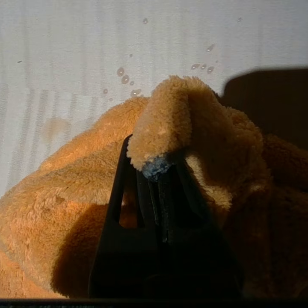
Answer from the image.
If I'm looking through this camera, how far away is the spot at pixel (172, 59)? (Unit: m)
Answer:
0.138 m.
Is the spot at pixel (50, 69) less than 0.3 m from the camera?
Answer:
Yep.
camera to the spot at pixel (177, 56) distance pls
(Unit: m)
Answer:
0.137 m.
the depth at the spot at pixel (86, 53)? (Unit: m)
Answer:
0.145 m.
